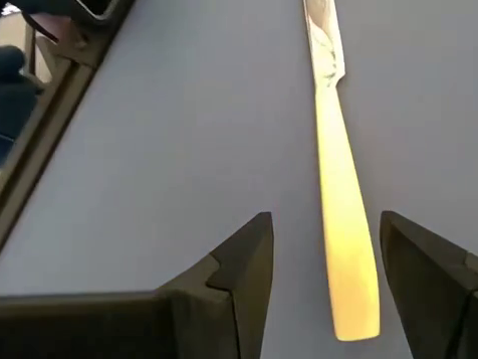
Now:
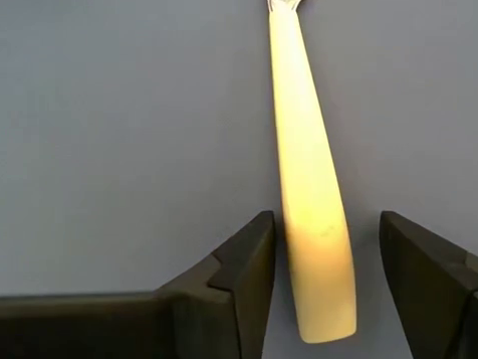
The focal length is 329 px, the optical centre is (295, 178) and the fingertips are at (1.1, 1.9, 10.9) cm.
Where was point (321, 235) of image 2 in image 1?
[348, 243]
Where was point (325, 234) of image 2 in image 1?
[352, 242]
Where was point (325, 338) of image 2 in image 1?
[356, 336]
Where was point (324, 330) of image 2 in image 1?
[354, 329]
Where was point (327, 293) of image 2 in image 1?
[354, 294]
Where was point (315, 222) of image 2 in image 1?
[345, 233]
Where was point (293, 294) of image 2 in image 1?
[330, 295]
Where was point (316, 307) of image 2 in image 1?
[345, 307]
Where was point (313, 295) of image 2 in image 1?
[342, 296]
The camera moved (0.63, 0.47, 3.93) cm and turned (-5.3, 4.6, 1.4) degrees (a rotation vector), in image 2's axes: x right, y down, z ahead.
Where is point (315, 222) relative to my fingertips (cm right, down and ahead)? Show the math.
In image 1: (345, 233)
Lens distortion: too large to triangulate
Depth ≈ 9.9 cm
Right of the camera = (x - centre x) * depth / focal length = (315 - 295) * 9.9 / 329 = 0.6 cm
Down from the camera = (y - centre y) * depth / focal length = (222 - 178) * 9.9 / 329 = 1.3 cm
Offset = (right, down, depth) - fingertips = (0.6, 1.3, 9.9) - (1.1, 1.9, 10.9) = (-0.5, -0.6, -1.0) cm
Between the fingers? yes
